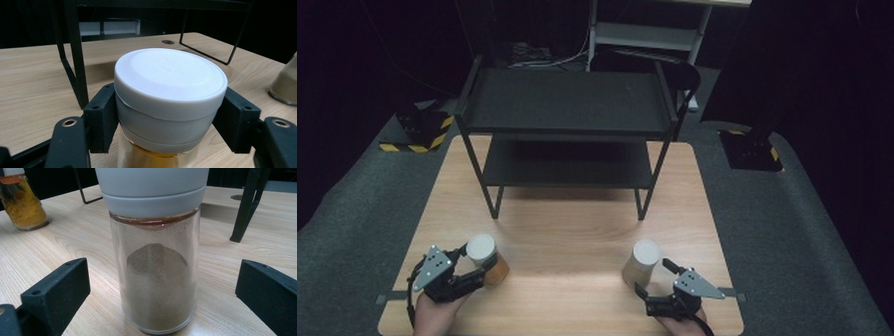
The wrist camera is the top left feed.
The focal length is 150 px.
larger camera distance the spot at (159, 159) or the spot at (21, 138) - The spot at (21, 138)
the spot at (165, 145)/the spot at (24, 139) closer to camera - The spot at (165, 145)
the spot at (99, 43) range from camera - 0.424 m
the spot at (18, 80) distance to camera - 0.237 m
